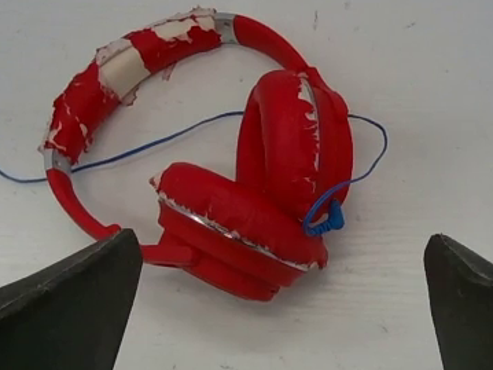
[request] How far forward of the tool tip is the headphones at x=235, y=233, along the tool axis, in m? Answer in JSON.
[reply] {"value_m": 0.058}
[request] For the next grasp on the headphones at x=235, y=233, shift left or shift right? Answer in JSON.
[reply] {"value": "left"}
